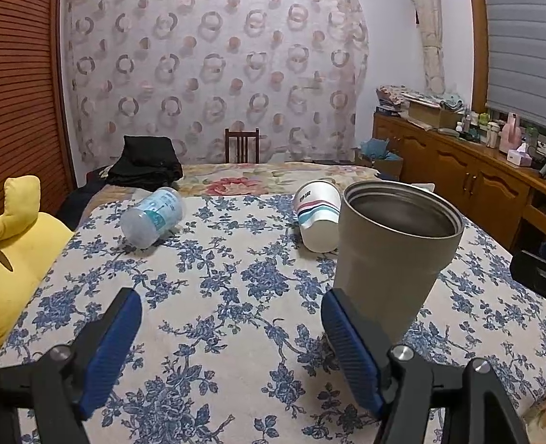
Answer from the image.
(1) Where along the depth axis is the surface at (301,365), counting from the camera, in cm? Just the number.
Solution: 22.0
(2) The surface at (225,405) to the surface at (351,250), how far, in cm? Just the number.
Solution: 13.9
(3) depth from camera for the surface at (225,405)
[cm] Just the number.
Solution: 18.2
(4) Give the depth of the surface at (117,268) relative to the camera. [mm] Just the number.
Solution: 309
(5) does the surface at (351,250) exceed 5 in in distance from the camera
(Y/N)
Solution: Y
